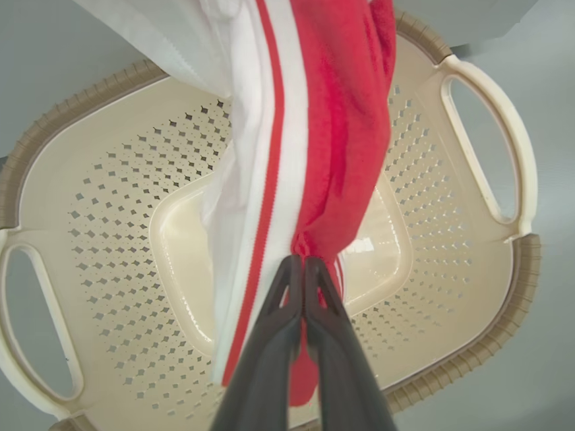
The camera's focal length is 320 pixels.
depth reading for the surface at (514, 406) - 29 centimeters
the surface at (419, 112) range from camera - 22 centimeters
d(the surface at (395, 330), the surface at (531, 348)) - 20 centimeters
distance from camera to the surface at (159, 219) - 29 centimeters
